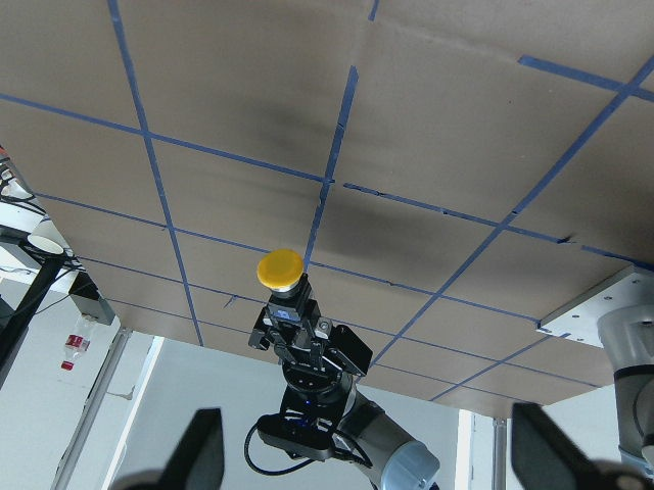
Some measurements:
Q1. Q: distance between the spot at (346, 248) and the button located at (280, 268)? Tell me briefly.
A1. Somewhere around 35.0 centimetres.

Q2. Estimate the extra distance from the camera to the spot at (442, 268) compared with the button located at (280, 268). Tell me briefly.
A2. 34.2 centimetres.

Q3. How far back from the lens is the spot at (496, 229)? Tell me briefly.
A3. 63.7 centimetres.

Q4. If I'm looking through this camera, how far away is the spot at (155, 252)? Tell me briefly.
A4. About 91.0 centimetres.

